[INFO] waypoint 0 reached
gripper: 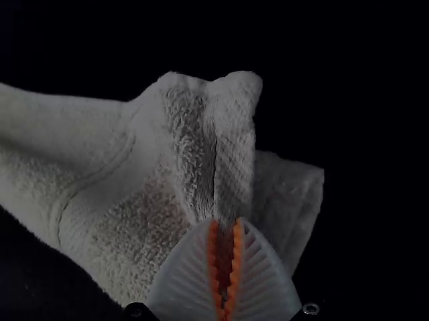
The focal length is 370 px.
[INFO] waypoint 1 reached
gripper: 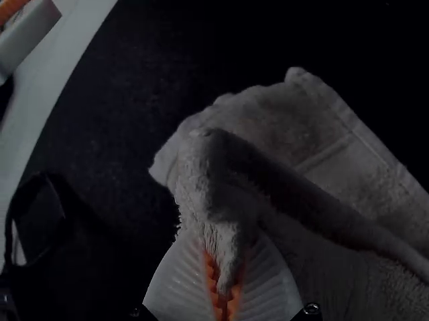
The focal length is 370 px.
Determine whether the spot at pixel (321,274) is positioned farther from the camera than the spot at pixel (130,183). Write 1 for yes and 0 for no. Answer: 0
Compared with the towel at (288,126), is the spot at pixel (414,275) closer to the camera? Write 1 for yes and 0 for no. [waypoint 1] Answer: 1
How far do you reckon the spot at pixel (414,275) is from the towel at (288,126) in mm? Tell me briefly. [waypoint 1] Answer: The estimated distance from the towel at (288,126) to the spot at pixel (414,275) is 95 mm.
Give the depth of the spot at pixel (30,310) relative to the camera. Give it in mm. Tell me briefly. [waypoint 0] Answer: The range from the camera to the spot at pixel (30,310) is 228 mm.
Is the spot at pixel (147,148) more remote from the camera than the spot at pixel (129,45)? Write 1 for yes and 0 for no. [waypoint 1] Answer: 0
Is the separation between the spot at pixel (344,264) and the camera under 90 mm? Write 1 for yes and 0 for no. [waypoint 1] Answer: 0
